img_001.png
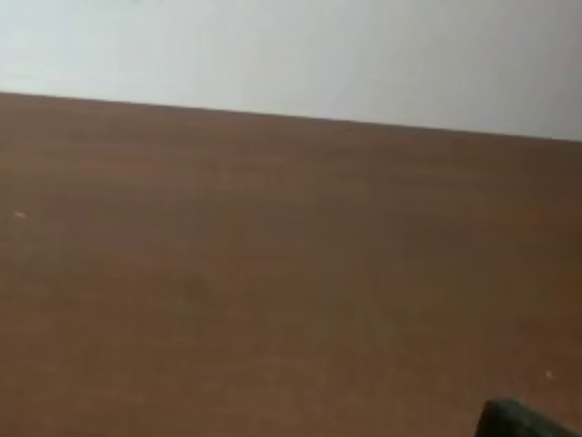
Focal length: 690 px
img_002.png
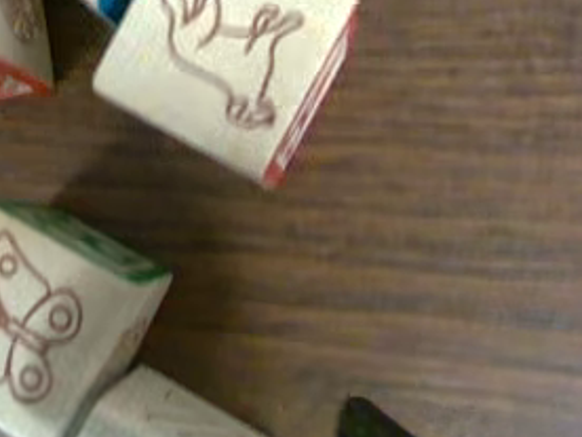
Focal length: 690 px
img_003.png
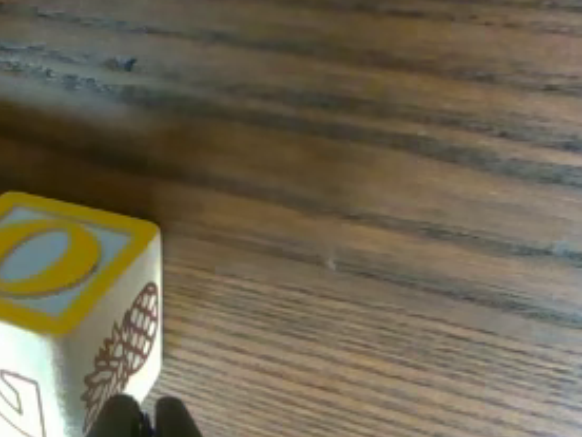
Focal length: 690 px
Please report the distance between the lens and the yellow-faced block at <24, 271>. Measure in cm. 9.3 cm
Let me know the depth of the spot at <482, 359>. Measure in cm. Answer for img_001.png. 39.3 cm
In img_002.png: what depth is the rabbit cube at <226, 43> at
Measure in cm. 10.1 cm
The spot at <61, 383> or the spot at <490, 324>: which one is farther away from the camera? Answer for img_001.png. The spot at <490, 324>
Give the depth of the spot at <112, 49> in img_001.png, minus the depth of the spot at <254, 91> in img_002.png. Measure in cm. 48.6 cm
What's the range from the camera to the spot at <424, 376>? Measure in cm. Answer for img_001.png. 37.4 cm
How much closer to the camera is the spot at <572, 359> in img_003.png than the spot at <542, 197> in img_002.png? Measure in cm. 3.0 cm
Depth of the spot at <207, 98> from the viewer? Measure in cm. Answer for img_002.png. 10.1 cm
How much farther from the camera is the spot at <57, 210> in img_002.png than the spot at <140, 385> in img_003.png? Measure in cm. 2.2 cm
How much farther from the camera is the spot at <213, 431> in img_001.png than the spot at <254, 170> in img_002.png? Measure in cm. 21.4 cm
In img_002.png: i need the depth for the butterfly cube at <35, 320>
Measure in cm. 10.2 cm
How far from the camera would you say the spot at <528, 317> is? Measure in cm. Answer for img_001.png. 43.4 cm
